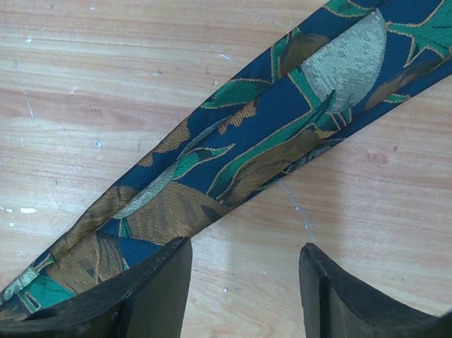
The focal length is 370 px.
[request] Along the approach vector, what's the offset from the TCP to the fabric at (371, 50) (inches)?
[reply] 2.5 in
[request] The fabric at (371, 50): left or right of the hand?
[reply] right
